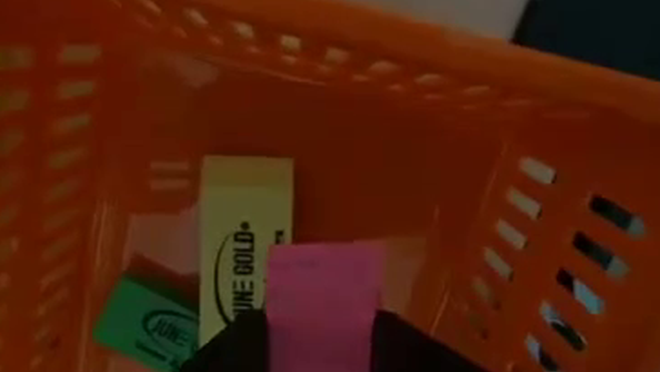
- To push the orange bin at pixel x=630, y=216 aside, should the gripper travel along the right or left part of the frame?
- Right.
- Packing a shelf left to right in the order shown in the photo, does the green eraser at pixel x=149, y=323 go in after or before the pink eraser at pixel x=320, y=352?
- Before.
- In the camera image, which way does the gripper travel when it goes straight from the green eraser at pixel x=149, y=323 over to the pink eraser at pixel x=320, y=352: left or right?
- Right.
